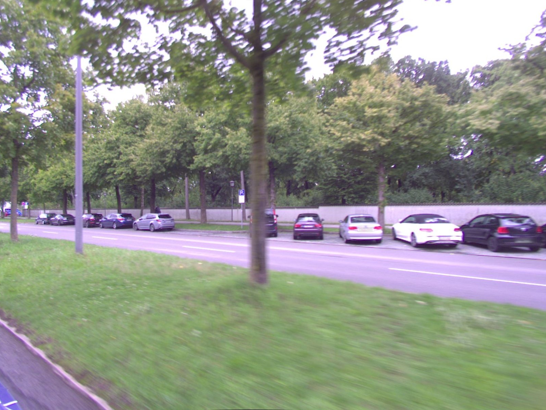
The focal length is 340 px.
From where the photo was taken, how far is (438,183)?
1289 inches

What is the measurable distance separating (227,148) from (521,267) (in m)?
15.8

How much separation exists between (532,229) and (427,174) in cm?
1942

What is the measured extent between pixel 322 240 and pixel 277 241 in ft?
8.28

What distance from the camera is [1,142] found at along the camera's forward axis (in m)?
10.9

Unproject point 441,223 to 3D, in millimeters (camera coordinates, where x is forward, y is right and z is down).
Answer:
(14796, 7057, 766)

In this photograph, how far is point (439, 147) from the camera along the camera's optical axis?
20.5 meters

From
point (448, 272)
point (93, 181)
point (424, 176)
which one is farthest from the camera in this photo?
point (93, 181)

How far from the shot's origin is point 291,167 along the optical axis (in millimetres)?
23941

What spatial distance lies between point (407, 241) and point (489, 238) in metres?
3.29

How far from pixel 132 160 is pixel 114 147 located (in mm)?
5232

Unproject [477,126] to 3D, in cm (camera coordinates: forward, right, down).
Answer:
(1463, 844, -316)

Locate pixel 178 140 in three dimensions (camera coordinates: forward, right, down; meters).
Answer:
(25.69, -7.27, -4.79)

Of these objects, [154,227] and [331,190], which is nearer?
[154,227]

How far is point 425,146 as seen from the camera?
65.7 feet

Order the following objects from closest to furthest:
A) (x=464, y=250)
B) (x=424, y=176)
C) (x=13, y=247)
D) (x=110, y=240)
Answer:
1. (x=13, y=247)
2. (x=464, y=250)
3. (x=110, y=240)
4. (x=424, y=176)

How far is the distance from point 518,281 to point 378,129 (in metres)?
12.0

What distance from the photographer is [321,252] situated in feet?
44.8

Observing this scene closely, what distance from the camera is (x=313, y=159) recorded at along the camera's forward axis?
841 inches

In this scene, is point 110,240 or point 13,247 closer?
point 13,247

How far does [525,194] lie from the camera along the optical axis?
2614 cm

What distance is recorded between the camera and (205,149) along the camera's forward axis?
24.3 meters

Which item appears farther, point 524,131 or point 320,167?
point 320,167
